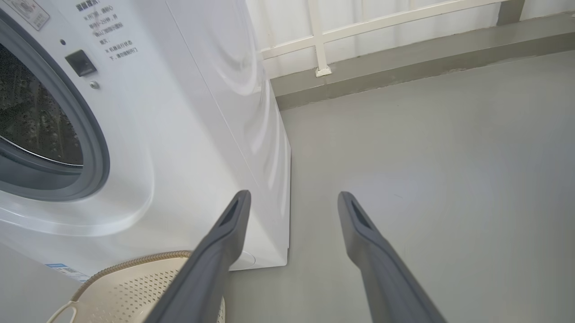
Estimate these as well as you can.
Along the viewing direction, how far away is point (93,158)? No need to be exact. ~0.28 m.
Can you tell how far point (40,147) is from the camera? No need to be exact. ~0.38 m.
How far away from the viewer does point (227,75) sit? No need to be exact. ~0.31 m.
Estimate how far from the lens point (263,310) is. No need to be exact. ~0.41 m.
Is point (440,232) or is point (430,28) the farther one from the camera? Point (430,28).
